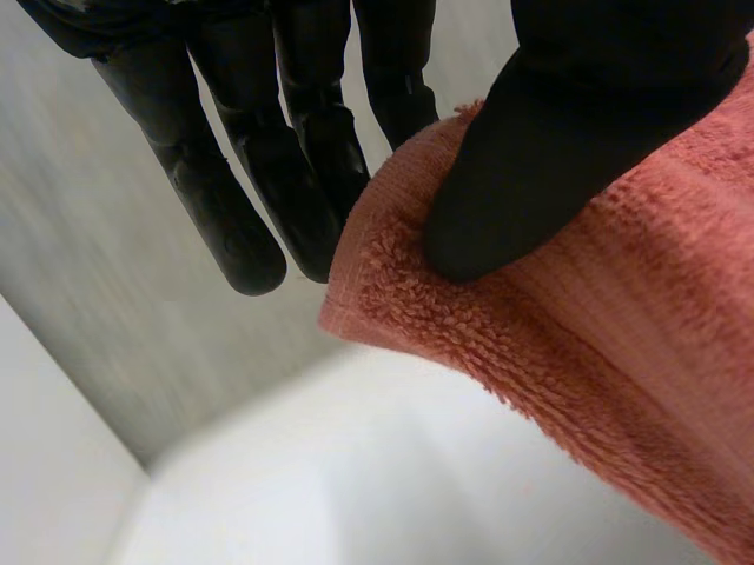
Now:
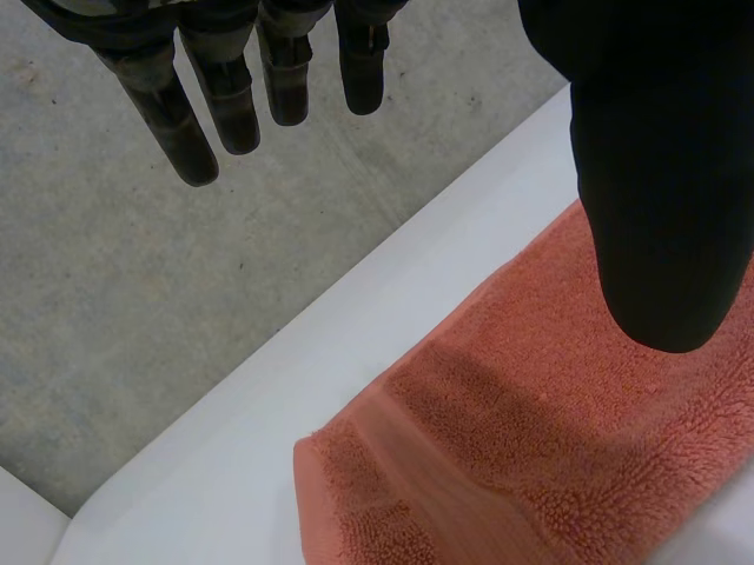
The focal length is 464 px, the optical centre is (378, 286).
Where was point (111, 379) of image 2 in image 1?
[203, 361]
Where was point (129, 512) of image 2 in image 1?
[208, 498]
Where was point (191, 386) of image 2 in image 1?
[271, 381]
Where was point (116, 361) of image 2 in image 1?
[210, 346]
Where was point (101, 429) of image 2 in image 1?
[187, 402]
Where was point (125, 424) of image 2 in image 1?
[207, 403]
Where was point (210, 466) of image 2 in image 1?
[291, 484]
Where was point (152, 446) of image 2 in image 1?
[228, 430]
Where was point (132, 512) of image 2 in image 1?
[211, 499]
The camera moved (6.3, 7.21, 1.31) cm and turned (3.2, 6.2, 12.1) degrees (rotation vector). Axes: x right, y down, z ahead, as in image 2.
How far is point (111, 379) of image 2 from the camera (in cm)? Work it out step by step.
In image 1: (203, 361)
Lens distortion: small
With the camera's turn undone = (203, 361) rotated by (-3.2, -6.2, -12.1) degrees = (165, 435)
Parallax in y = 435 − 379 = 56 px
Pixels from centre = 435 − 286 = 149 px
Depth = (focal length × move down − pixels from centre × move ahead) ÷ parallax = (464 × 7.21 − 149 × 1.31) ÷ 56 = (3345.44 − 195.19) ÷ 56 = 3150.25 ÷ 56 = 56.3 cm
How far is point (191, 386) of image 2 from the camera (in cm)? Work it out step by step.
In image 1: (271, 381)
Lens distortion: small
With the camera's turn undone = (271, 381) rotated by (-3.2, -6.2, -12.1) degrees = (241, 438)
Parallax in y = 438 − 386 = 52 px
Pixels from centre = 438 − 286 = 152 px
Depth = (focal length × move down − pixels from centre × move ahead) ÷ parallax = (464 × 7.21 − 152 × 1.31) ÷ 52 = (3345.44 − 199.12) ÷ 52 = 3146.32 ÷ 52 = 60.5 cm
